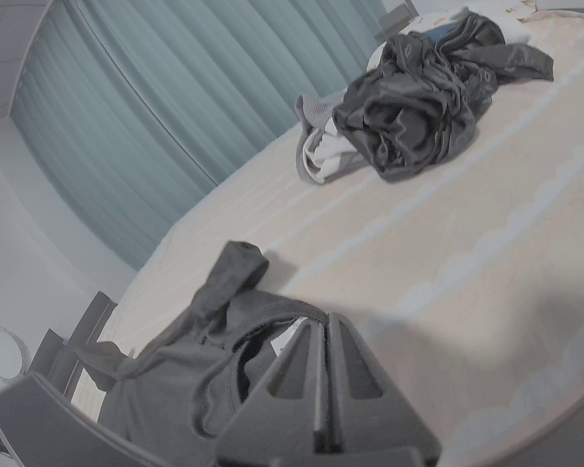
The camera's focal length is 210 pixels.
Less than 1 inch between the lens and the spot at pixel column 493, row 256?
no
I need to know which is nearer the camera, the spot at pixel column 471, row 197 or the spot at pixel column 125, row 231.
the spot at pixel column 471, row 197
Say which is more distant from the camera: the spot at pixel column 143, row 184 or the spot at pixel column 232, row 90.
the spot at pixel column 143, row 184
